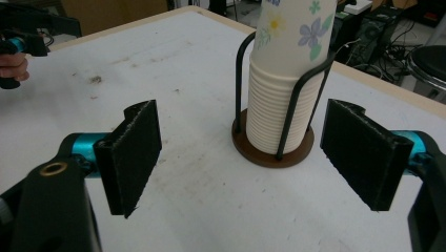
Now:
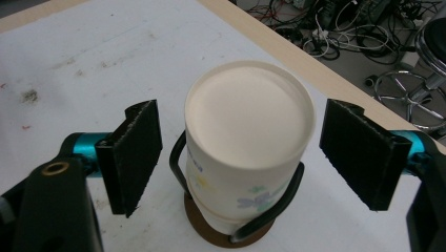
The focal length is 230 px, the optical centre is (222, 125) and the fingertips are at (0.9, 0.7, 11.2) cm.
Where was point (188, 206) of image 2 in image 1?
[236, 140]
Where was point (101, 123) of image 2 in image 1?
[154, 93]
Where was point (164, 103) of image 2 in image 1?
[205, 81]
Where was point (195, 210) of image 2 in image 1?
[243, 139]
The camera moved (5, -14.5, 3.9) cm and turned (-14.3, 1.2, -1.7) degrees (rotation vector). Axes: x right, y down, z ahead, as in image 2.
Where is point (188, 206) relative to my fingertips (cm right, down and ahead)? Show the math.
In image 1: (236, 140)
Lens distortion: small
Corrected for the turn = (236, 140) rotated by (14.3, -1.2, 1.7) degrees = (232, 82)
Disparity in y = 82 - 206 = -124 px
Pixels from centre = 82 - 125 = -43 px
Depth = (focal length · move down - pixels from centre · move ahead) / disparity = (230 · (-14.5) - (-43) · 3.9) / (-124) = (-3335 - (-167.7)) / (-124) = -3167.3 / (-124) = 25.5 cm
Right of the camera = (x - centre x) · depth / focal length = (188 - 222) · 25.5 / 230 = -3.8 cm
Down from the camera = (y - centre y) · depth / focal length = (206 - 125) · 25.5 / 230 = 9.0 cm
Offset = (right, down, depth) - fingertips = (-3.8, 9.0, 25.5) - (0.9, 0.7, 11.2) = (-4.7, 8.3, 14.3) cm
Between the fingers? no
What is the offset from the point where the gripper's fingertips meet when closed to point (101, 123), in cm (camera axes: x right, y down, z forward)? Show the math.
In image 1: (154, 93)
Lens distortion: small
Corrected for the turn = (154, 93) rotated by (14.3, -1.2, 1.7) degrees = (146, 28)
Disparity in y = 28 - 123 = -95 px
Pixels from centre = 28 - 125 = -97 px
Depth = (focal length · move down - pixels from centre · move ahead) / disparity = (230 · (-14.5) - (-97) · 3.9) / (-95) = (-3335 - (-378.3)) / (-95) = -2956.7 / (-95) = 31.1 cm
Right of the camera ≈ -16.5 cm
Down from the camera ≈ -0.3 cm
Offset = (right, down, depth) - fingertips = (-16.5, -0.3, 31.1) - (0.9, 0.7, 11.2) = (-17.4, -1.0, 19.9) cm
Between the fingers? no
